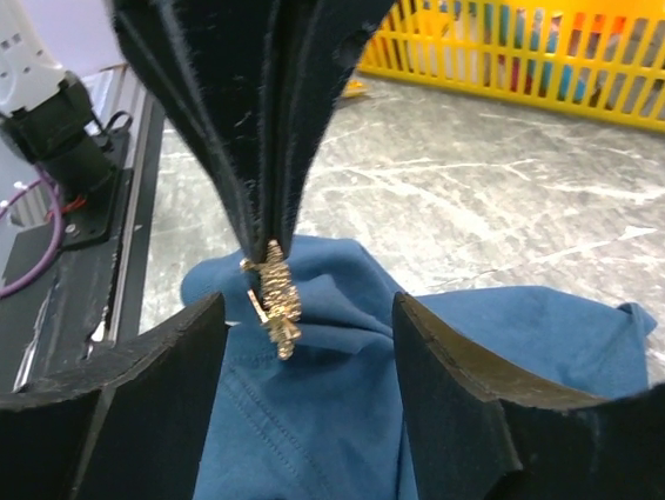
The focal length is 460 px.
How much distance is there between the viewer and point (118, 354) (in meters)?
0.091

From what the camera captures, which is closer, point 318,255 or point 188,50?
point 188,50

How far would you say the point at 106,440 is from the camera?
68 mm

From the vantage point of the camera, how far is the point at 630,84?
396 mm

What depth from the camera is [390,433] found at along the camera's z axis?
20.2 cm

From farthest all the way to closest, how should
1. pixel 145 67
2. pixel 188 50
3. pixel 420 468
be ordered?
pixel 145 67 > pixel 420 468 > pixel 188 50

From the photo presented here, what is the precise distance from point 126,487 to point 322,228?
0.361m

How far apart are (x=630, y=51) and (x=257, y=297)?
15.48 inches

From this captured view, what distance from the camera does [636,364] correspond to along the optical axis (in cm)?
26.3

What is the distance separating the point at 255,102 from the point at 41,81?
1.351 ft

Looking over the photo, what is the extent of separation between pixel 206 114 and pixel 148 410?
0.059 m

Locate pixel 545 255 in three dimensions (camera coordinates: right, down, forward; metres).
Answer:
(0.169, 0.005, 0.368)

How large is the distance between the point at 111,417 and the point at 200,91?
2.35 inches

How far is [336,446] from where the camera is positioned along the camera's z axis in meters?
0.188

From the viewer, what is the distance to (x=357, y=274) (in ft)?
0.725

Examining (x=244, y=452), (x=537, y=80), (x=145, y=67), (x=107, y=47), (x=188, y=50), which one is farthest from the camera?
(x=107, y=47)

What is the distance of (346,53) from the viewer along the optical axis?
0.096 meters

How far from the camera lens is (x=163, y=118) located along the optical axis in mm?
609

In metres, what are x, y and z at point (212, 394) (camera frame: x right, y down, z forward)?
(-0.033, 0.040, 0.128)

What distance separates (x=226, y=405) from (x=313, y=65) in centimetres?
14.2

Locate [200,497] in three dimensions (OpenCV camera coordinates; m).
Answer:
(-0.050, 0.093, 0.173)

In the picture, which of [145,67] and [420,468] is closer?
[420,468]

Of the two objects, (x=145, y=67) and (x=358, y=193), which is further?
(x=358, y=193)
